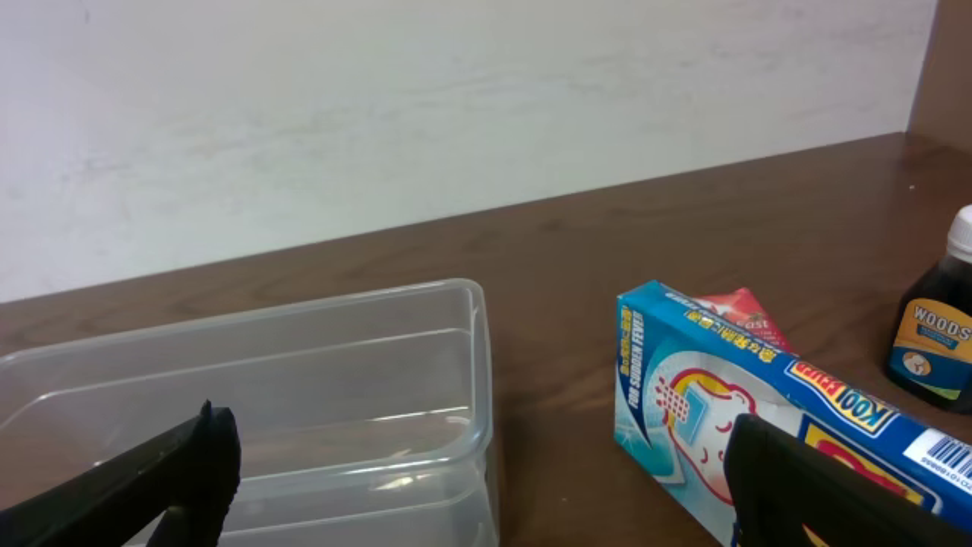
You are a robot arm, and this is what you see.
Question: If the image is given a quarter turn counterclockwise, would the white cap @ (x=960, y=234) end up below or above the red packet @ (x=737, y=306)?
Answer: Above

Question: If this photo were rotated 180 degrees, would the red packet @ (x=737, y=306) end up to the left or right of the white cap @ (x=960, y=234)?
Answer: Right

